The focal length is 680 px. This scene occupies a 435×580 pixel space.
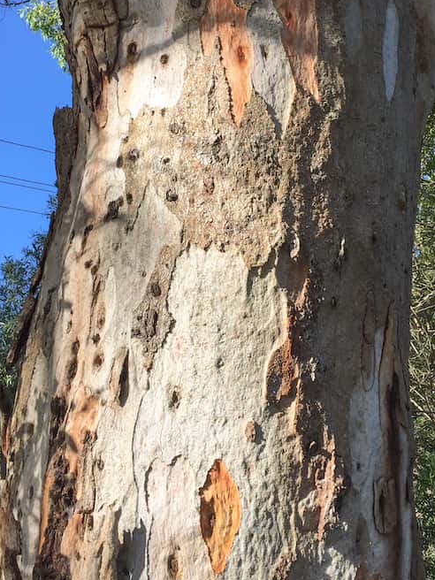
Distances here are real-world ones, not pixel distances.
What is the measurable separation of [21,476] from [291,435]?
64cm

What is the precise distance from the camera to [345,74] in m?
1.43

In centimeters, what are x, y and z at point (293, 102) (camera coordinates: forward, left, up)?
(136, -15, 38)

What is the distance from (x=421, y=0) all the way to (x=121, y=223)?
0.97 metres

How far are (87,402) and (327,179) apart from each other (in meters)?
0.65

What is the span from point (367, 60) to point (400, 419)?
0.78 m

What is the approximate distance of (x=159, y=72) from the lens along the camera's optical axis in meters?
1.43

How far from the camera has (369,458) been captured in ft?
4.26

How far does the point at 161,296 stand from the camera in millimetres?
1304

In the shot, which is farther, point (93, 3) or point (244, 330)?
point (93, 3)

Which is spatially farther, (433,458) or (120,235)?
(433,458)

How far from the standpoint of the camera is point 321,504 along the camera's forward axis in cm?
121

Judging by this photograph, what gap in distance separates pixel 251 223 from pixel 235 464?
445mm

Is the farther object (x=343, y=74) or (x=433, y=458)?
(x=433, y=458)

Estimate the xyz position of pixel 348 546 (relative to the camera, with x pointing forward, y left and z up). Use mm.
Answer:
(1241, -240, -468)

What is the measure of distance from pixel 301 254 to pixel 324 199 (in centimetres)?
13

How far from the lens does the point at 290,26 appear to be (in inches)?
55.8

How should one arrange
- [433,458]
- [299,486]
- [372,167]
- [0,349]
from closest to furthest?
[299,486] < [372,167] < [433,458] < [0,349]

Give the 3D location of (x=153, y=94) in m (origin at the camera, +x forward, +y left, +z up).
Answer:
(1.42, 0.14, 0.41)

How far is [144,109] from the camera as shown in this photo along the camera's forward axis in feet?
4.68

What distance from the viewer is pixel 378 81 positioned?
149 centimetres

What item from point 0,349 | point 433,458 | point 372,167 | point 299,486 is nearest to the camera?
point 299,486

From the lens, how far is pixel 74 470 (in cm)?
131
